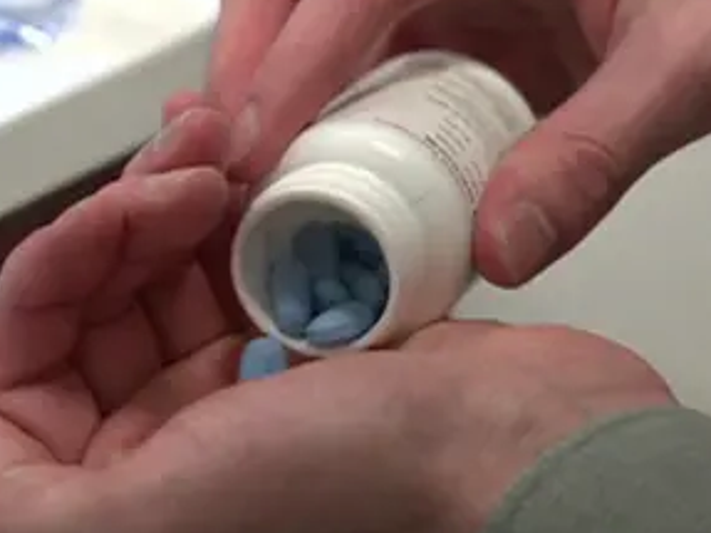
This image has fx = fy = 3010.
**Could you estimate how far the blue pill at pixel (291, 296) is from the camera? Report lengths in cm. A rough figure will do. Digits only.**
60

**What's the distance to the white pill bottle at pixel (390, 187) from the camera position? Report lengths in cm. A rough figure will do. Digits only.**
58

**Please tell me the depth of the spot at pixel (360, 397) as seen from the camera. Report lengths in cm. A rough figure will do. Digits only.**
58

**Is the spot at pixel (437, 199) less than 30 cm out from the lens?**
no

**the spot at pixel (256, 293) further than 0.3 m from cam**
yes

